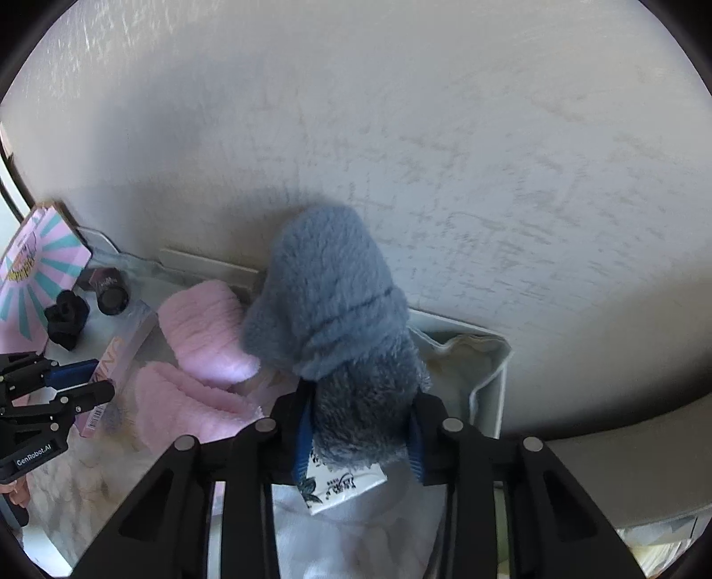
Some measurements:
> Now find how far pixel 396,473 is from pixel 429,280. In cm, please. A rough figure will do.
About 12 centimeters.
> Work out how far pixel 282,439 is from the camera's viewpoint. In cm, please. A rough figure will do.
7 centimeters.
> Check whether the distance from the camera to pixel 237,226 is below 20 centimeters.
Yes.
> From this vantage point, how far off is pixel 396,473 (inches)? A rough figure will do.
Around 6 inches.
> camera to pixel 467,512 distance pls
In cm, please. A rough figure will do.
About 4 centimeters.
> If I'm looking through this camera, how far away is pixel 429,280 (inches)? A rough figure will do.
5 inches, roughly.
